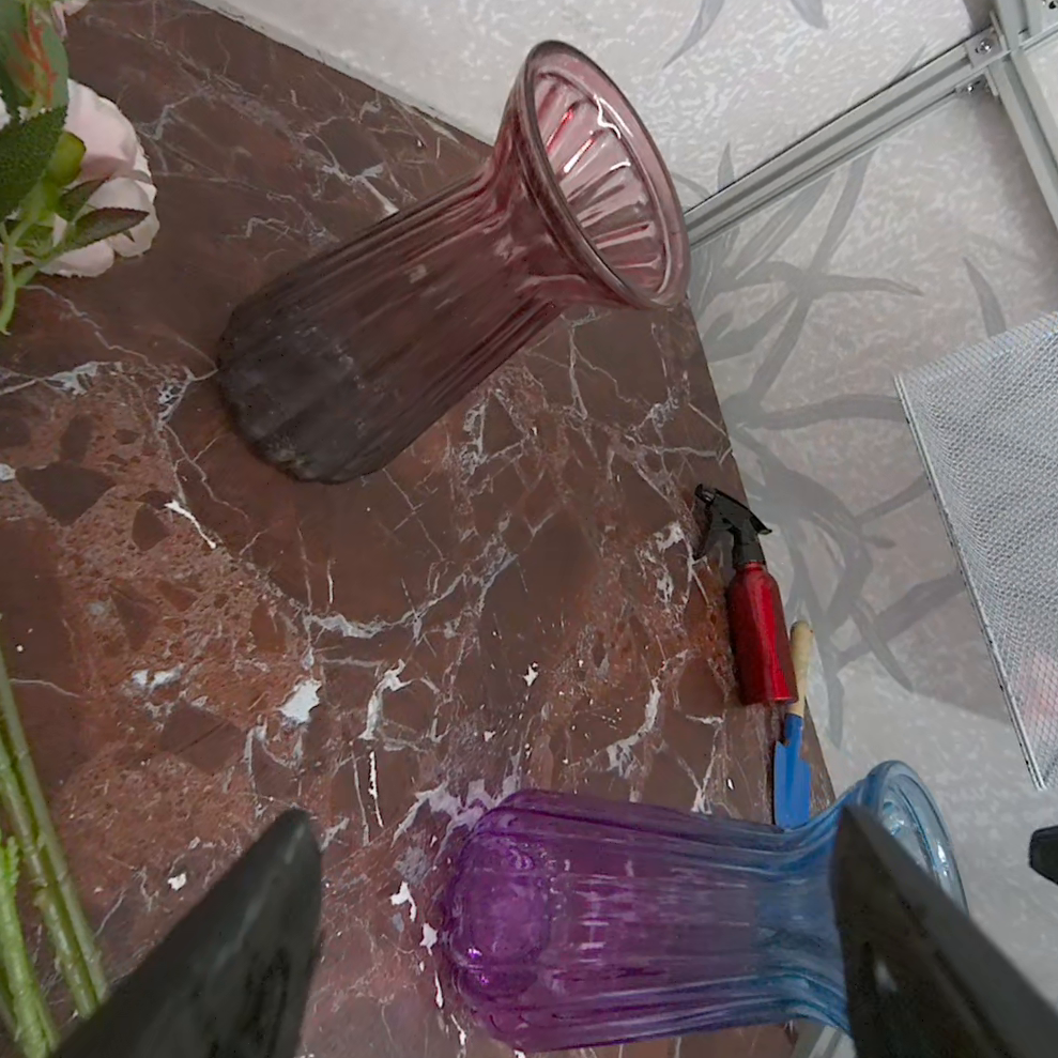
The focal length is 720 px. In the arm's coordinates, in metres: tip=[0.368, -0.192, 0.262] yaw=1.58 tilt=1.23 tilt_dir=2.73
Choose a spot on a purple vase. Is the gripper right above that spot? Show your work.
Purple vase: at (608, 919)
Where the gripper would land: (22, 904)
Offset right in the picture ≈ 0.191 m
Offset up in the picture ≈ -0.004 m
Picture right, in the arm's axes = (cos(yaw), sin(yaw)) = (cos(1.58), sin(1.58)) = (-0.009, 1.000)
Picture up, in the arm's axes = (-sin(yaw), cos(yaw)) = (-1.000, -0.009)
Move = offset right · picture right + offset up · picture up = 0.191 · (-0.009, 1.000) + (-0.004) · (-1.000, -0.009) = (0.002, 0.191) m
Target = tip + move = (0.368, -0.192) + (0.002, 0.191) = (0.370, -0.001) m
Distance to move = √(0.002² + 0.191²) = 0.191 m
Lined up (within 0.02 m)? 0.191 ≥ 0.02, so no
